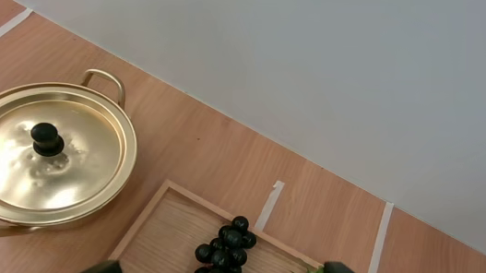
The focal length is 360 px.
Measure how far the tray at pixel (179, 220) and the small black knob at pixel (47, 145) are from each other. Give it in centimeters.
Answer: 16.3 centimeters
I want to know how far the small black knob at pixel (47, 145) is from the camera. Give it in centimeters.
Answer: 34.7 centimeters
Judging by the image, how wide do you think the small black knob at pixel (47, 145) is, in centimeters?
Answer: 2.6 centimeters
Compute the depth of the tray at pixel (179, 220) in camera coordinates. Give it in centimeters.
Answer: 43.4 centimeters
